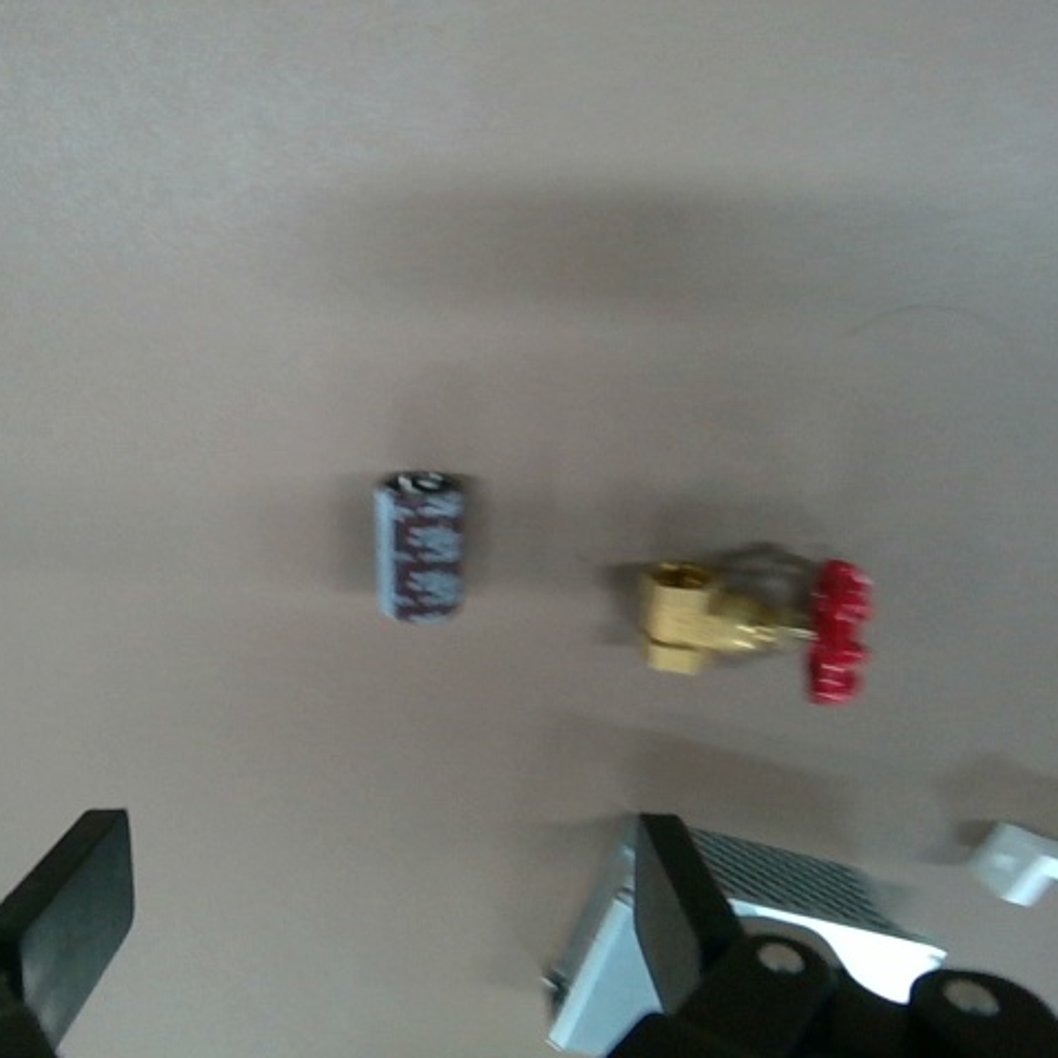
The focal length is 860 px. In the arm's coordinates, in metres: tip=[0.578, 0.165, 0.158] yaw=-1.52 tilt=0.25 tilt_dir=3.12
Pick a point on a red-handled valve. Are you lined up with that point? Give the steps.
Red-handled valve: pixel (844, 592)
Going straight down, the gripper lands at: (412, 583)
Offset right in the image: about 0.144 m
Offset up in the image: about -0.002 m
Image right, in the arm's axes = (cos(yaw), sin(yaw)) = (cos(-1.52), sin(-1.52)) = (0.051, -0.999)
Image up, in the arm's axes = (-sin(yaw), cos(yaw)) = (0.999, 0.051)
Move = offset right * image right + offset up * image up = 0.144 * (0.051, -0.999) + (-0.002) * (0.999, 0.051) = (0.005, -0.144) m
Target = tip + move = (0.578, 0.165) + (0.005, -0.144) = (0.583, 0.021) m
Length of the move = sqrt(0.005^2 + (-0.144)^2) = 0.144 m
Lined up (within 0.02 m)? 0.144 >= 0.02, so no
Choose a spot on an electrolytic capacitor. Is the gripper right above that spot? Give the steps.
Electrolytic capacitor: pixel (417, 503)
Going straight down, the gripper lands at: (412, 583)
Offset right in the image: about 0.002 m
Offset up in the image: about 0.028 m
Image right, in the arm's axes = (cos(yaw), sin(yaw)) = (cos(-1.52), sin(-1.52)) = (0.051, -0.999)
Image up, in the arm's axes = (-sin(yaw), cos(yaw)) = (0.999, 0.051)
Move = offset right * image right + offset up * image up = 0.002 * (0.051, -0.999) + 0.028 * (0.999, 0.051) = (0.028, -0.001) m
Target = tip + move = (0.578, 0.165) + (0.028, -0.001) = (0.606, 0.164) m
Length of the move = sqrt(0.028^2 + (-0.001)^2) = 0.028 m
Lined up (within 0.02 m)? 0.028 >= 0.02, so no
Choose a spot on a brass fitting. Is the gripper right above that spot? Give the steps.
Brass fitting: pixel (691, 620)
Going straight down, the gripper lands at: (412, 583)
Offset right in the image: about 0.098 m
Offset up in the image: about -0.017 m
Image right, in the arm's axes = (cos(yaw), sin(yaw)) = (cos(-1.52), sin(-1.52)) = (0.051, -0.999)
Image up, in the arm's axes = (-sin(yaw), cos(yaw)) = (0.999, 0.051)
Move = offset right * image right + offset up * image up = 0.098 * (0.051, -0.999) + (-0.017) * (0.999, 0.051) = (-0.012, -0.099) m
Target = tip + move = (0.578, 0.165) + (-0.012, -0.099) = (0.566, 0.066) m
Length of the move = sqrt((-0.012)^2 + (-0.099)^2) = 0.100 m
Lined up (within 0.02 m)? 0.100 >= 0.02, so no
